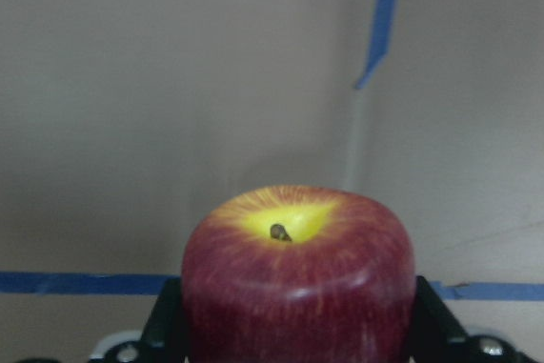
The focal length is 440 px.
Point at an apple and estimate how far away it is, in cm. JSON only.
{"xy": [299, 272], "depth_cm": 12.5}
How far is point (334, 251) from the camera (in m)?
0.13
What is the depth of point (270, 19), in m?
0.20
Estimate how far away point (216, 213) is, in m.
0.15
